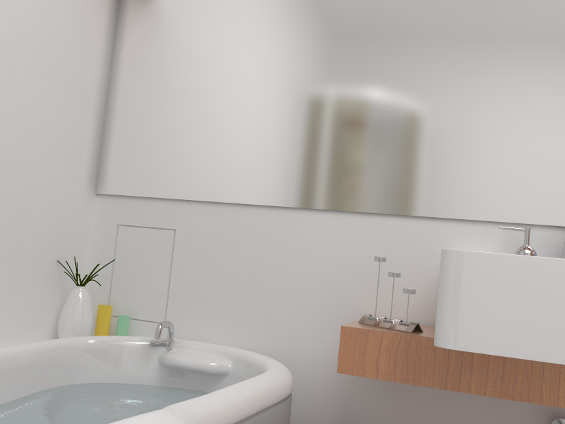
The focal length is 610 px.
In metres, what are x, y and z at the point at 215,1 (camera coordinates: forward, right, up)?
(2.19, -0.24, 0.76)

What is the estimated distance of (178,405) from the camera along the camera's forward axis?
3.66 ft

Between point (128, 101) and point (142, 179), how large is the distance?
30cm

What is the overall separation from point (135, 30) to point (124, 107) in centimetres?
30

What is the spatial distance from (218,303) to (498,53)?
3.97 ft

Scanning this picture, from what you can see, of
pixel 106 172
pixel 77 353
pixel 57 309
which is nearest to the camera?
pixel 77 353

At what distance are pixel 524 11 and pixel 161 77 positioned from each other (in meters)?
1.24

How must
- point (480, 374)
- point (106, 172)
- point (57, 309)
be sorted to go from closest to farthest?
point (480, 374)
point (57, 309)
point (106, 172)

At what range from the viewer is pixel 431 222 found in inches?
74.6

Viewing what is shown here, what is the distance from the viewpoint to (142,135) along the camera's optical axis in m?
2.22

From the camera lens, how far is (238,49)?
2.15 m

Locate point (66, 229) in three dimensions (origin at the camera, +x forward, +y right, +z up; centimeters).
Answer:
(210, -75, -6)

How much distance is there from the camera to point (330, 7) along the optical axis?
206 cm

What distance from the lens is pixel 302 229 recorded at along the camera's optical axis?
2016 mm

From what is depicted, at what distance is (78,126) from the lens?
2132 mm

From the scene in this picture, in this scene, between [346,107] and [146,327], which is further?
[146,327]

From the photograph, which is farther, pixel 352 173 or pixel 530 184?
pixel 352 173

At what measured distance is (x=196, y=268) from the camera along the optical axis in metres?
2.11

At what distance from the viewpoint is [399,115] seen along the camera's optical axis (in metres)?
1.95

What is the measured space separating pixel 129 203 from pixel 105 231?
14 centimetres

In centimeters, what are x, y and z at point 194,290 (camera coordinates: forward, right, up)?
(211, -30, -27)

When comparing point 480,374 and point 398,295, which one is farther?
point 398,295

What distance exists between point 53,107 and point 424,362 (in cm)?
141
